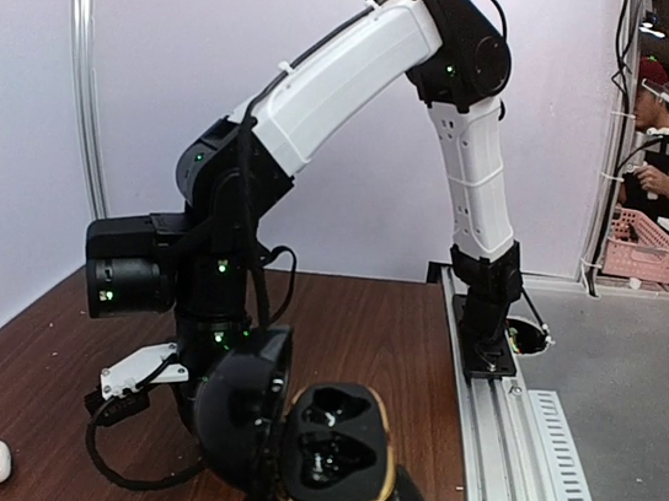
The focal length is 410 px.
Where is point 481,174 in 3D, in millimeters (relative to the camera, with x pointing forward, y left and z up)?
(406, -151, 79)

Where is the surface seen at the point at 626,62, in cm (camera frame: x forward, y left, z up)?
(53.0, -48.8, 32.2)

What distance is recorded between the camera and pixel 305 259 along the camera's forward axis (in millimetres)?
790

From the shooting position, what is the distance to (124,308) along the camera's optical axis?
0.258 metres

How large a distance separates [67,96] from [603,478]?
1.044 meters

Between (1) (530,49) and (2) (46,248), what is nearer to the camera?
(1) (530,49)

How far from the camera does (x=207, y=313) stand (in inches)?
11.57

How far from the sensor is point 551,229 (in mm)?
688

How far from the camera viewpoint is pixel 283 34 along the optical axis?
64.0cm

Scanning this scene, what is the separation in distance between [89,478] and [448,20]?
52.4 cm

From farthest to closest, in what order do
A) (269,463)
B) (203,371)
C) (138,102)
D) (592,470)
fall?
(138,102) → (592,470) → (203,371) → (269,463)

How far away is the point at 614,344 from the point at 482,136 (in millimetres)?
405

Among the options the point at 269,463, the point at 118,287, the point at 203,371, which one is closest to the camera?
the point at 269,463

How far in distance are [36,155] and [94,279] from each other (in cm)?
58.4

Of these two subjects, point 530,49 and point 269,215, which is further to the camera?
point 269,215

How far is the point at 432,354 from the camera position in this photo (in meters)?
0.522

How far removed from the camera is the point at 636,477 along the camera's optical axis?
30.6 centimetres

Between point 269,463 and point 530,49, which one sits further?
point 530,49

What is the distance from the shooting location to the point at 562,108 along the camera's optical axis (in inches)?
23.84

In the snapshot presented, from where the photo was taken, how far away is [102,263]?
24.7 cm

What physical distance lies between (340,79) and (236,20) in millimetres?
489

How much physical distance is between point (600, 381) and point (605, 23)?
0.574 meters

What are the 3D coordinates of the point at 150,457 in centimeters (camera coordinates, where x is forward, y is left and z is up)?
(34.8, 18.3, -20.4)
